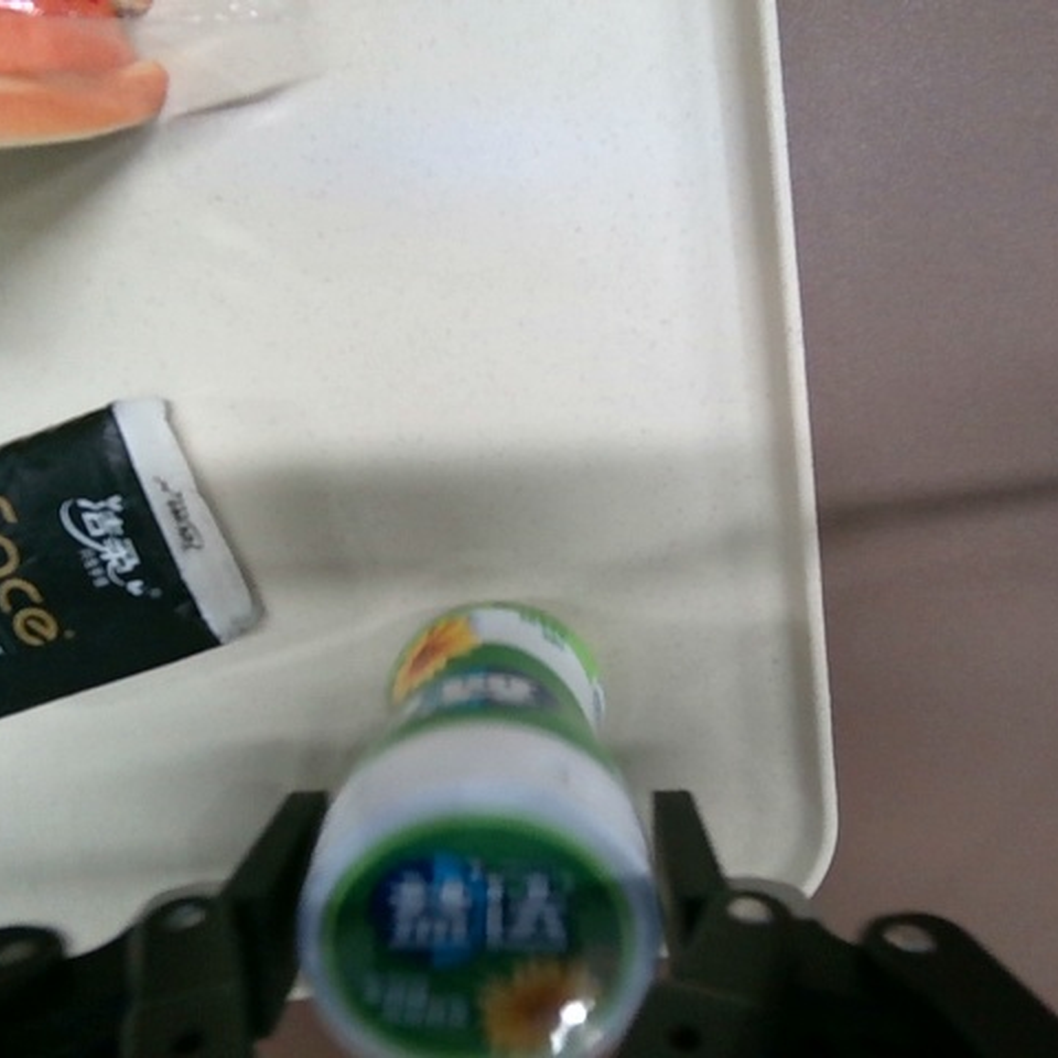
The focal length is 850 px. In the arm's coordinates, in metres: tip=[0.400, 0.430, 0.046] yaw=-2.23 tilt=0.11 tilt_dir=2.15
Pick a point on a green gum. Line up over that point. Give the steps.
Green gum: at (490, 882)
Going straight down, the gripper lands at: (496, 822)
Offset right in the picture: about 0.002 m
Offset up in the picture: about 0.012 m (measured parallel to the ground, though from here the point appears below the landing spot)
Picture right, in the arm's axes = (cos(yaw), sin(yaw)) = (cos(-2.23), sin(-2.23)) = (-0.612, -0.790)
Picture up, in the arm's axes = (-sin(yaw), cos(yaw)) = (0.790, -0.612)
Move = offset right * picture right + offset up * picture up = 0.002 * (-0.612, -0.790) + 0.012 * (0.790, -0.612) = (0.008, -0.009) m
Target = tip + move = (0.400, 0.430) + (0.008, -0.009) = (0.408, 0.421) m
Distance to move = sqrt(0.008^2 + (-0.009)^2) = 0.012 m
Lined up before moving (within 0.02 m)? 0.012 < 0.02, so yes
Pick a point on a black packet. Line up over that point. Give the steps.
Black packet: at (34, 563)
Going straight down, the gripper lands at: (496, 822)
Offset right in the picture: about -0.096 m
Offset up in the picture: about 0.044 m
Picture right, in the arm's axes = (cos(yaw), sin(yaw)) = (cos(-2.23), sin(-2.23)) = (-0.612, -0.790)
Picture up, in the arm's axes = (-sin(yaw), cos(yaw)) = (0.790, -0.612)
Move = offset right * picture right + offset up * picture up = -0.096 * (-0.612, -0.790) + 0.044 * (0.790, -0.612) = (0.094, 0.049) m
Target = tip + move = (0.400, 0.430) + (0.094, 0.049) = (0.494, 0.479) m
Distance to move = sqrt(0.094^2 + 0.049^2) = 0.106 m
Lined up before moving (within 0.02 m)? 0.106 >= 0.02, so no
